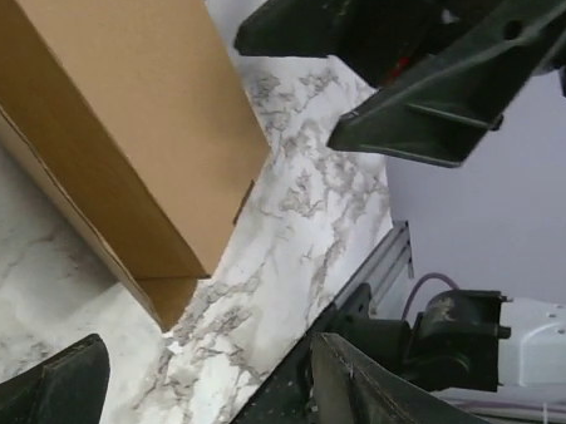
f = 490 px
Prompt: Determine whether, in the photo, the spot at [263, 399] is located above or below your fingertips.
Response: below

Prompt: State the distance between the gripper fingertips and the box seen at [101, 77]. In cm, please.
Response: 9.4 cm

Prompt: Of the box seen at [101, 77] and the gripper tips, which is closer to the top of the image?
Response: the box seen at [101, 77]

